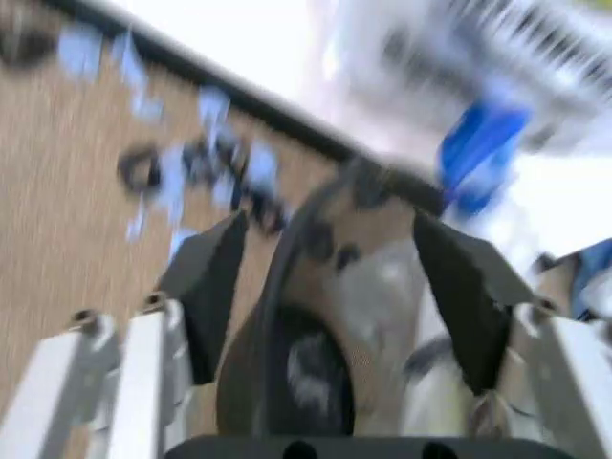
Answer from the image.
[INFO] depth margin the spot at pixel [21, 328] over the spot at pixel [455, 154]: 0.06m
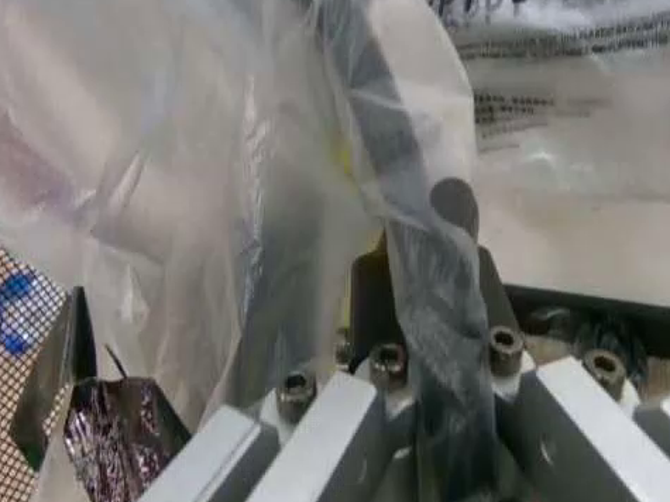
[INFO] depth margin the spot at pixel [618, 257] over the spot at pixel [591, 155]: 0.12m
